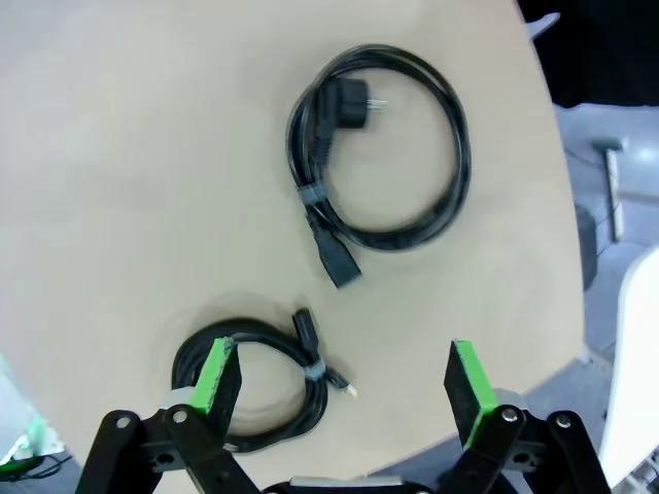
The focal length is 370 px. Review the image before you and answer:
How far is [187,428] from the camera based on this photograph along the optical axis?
85 millimetres

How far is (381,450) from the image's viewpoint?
35.1 cm

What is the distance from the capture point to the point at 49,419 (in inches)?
10.92

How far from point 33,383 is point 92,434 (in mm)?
80

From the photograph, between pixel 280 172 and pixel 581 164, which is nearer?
pixel 280 172

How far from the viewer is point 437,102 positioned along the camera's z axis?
281 millimetres

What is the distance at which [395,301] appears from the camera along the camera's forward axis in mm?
312

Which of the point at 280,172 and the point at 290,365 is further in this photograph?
the point at 290,365

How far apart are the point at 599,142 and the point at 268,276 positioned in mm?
1650

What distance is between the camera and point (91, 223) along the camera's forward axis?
251 mm

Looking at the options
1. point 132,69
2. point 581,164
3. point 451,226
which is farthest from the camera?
point 581,164

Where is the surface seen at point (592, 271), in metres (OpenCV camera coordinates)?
(0.805, 0.049, 0.945)

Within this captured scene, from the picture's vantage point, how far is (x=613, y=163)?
130.9 centimetres

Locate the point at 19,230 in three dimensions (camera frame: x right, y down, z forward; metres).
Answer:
(-0.267, -0.022, 0.237)

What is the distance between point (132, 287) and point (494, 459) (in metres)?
0.279

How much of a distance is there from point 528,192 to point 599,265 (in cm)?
158.9

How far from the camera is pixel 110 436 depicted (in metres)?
0.078

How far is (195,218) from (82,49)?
0.175 metres

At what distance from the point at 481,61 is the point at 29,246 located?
425 millimetres

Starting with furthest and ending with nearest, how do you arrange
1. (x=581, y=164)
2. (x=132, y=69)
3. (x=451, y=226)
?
(x=581, y=164)
(x=451, y=226)
(x=132, y=69)

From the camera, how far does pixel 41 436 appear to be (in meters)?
0.403

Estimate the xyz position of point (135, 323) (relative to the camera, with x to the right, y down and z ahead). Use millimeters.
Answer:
(-162, 57, 275)

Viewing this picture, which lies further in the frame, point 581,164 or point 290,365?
point 581,164
